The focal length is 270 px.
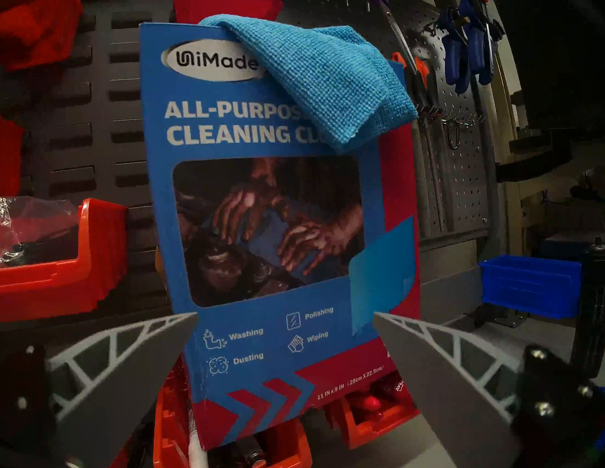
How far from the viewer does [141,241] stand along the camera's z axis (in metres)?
0.284

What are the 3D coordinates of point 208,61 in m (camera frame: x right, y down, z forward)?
(-0.047, -0.088, 0.125)

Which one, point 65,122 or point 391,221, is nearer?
point 391,221

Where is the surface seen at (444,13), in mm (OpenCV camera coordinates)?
(275, -423, 438)

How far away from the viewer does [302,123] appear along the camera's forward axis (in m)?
0.151

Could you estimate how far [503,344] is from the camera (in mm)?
477

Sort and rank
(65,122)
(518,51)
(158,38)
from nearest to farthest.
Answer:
(158,38), (65,122), (518,51)

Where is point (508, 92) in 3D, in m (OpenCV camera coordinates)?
(0.643, -0.443, 0.735)

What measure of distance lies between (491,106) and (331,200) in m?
0.912

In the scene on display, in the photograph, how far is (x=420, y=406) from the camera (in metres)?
0.079

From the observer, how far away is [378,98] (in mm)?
135

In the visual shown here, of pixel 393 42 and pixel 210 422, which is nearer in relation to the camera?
pixel 210 422

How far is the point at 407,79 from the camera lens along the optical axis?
418mm

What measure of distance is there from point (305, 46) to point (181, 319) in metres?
0.142

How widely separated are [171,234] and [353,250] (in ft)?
0.361

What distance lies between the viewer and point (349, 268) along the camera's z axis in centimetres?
17.2

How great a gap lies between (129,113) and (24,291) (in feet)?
0.778

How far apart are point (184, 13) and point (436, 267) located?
1.765 ft

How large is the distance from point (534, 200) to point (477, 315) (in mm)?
508

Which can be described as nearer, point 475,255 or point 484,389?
point 484,389

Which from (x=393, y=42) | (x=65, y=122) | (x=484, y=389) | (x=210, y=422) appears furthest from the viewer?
(x=393, y=42)

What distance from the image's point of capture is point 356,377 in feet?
0.594

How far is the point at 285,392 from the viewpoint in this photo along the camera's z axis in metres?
0.155
